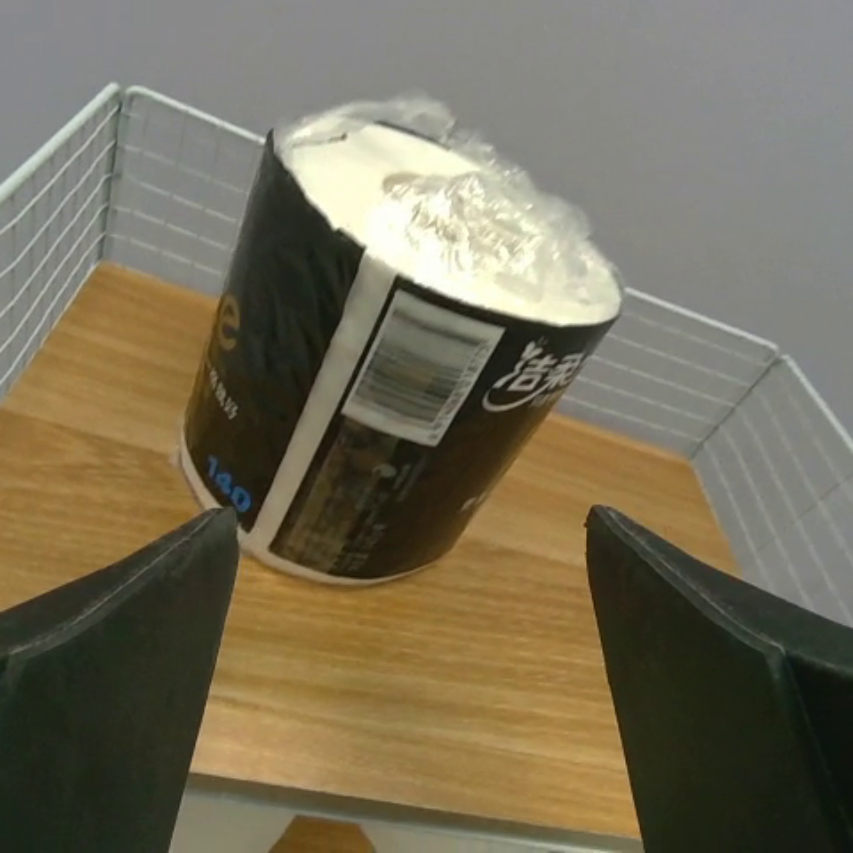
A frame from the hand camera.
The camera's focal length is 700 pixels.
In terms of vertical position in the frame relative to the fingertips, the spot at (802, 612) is further down.
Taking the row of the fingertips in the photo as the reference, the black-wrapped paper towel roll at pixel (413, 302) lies above it.
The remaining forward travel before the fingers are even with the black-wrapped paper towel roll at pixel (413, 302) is 35mm.
